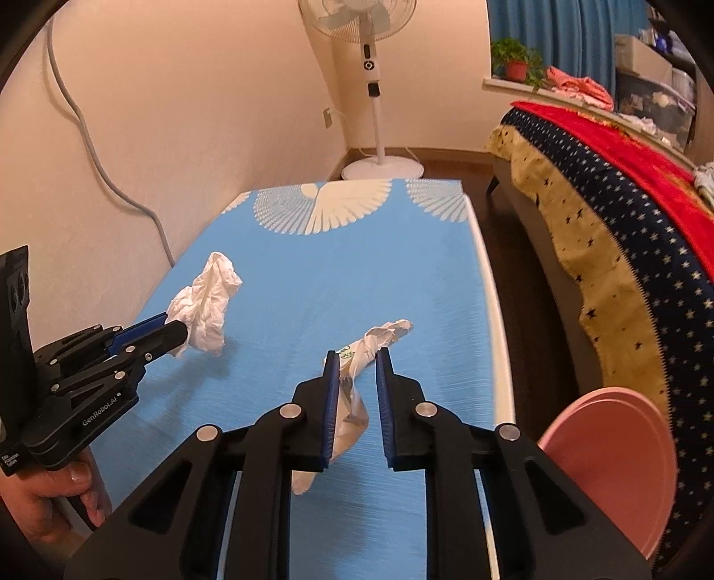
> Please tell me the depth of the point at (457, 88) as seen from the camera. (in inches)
40 in.
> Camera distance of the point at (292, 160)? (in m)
0.79 m.
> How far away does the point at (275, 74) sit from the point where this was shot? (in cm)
58 cm.
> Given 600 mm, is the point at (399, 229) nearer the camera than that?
Yes.
